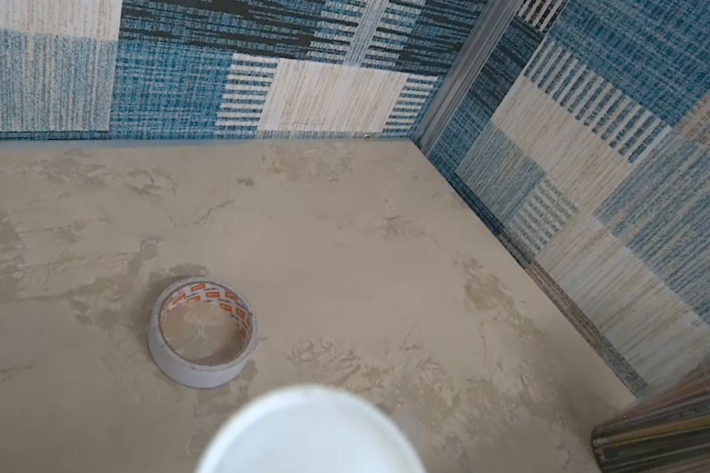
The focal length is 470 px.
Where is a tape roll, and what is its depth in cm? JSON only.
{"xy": [197, 369], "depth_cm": 37.4}
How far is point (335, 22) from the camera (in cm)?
64.8
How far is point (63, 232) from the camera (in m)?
0.45
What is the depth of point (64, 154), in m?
0.52
